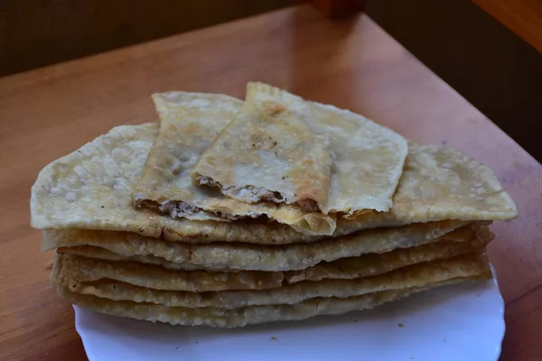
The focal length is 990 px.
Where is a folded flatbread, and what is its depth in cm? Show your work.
Location: (125, 160)
Edge pixels: (31, 196), (511, 199)
Size in the image = sqrt((511 - 31)^2 + (199 - 196)^2) = 480 px
True size: about 24.7 cm
Depth = focal length * true size / size in the image = 990 * 24.7 / 480 = 50.9 cm
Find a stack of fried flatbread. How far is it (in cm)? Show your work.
Location: (258, 213)
Edge pixels: (34, 217), (515, 209)
Size in the image = sqrt((515 - 34)^2 + (217 - 209)^2) = 481 px
True size: about 24.8 cm
Depth = focal length * true size / size in the image = 990 * 24.8 / 481 = 51.0 cm
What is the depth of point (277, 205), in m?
0.488
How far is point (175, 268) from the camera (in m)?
0.501
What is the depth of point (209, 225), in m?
0.483
